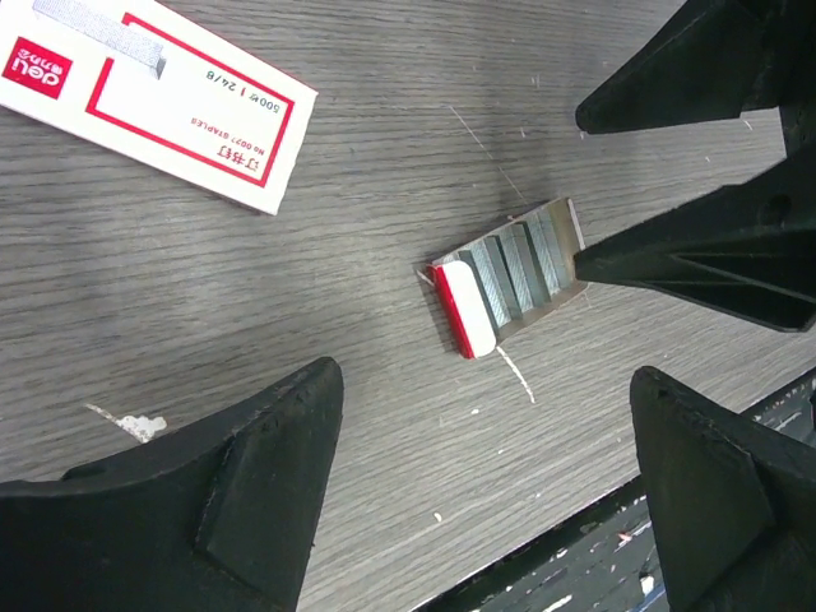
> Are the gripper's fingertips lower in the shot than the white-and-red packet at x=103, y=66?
yes
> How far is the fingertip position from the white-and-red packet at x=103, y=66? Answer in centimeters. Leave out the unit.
11.8
